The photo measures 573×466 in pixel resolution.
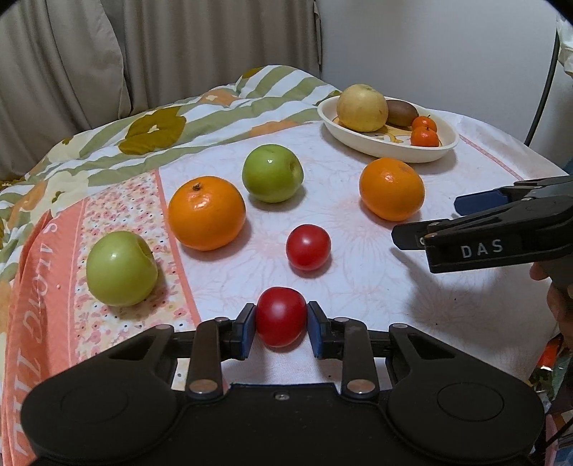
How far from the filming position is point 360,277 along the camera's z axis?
185mm

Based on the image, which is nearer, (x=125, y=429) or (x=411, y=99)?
(x=125, y=429)

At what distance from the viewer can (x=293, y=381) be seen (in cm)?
14.0

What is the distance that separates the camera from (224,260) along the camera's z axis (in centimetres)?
20.2

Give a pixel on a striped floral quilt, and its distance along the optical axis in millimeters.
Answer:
[161, 125], 787 millimeters

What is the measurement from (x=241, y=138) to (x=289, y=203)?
57.1 cm

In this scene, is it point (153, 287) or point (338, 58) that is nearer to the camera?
point (153, 287)

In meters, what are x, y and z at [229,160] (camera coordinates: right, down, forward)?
(-0.063, -0.106, 0.304)

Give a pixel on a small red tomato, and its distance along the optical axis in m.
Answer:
(281, 312), 0.139 m

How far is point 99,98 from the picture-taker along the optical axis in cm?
80.7

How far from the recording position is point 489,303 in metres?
0.158

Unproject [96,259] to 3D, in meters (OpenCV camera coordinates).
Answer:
(-0.124, 0.007, 0.147)

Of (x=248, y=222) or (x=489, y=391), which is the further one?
(x=248, y=222)

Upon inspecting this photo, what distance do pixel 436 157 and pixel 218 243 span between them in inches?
10.19

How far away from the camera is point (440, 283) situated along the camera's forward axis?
17.5 cm

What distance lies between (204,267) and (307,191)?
0.122 meters

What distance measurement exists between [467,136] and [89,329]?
57.8 centimetres

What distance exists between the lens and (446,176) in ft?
0.879

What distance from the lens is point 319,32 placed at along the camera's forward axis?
1.085 meters
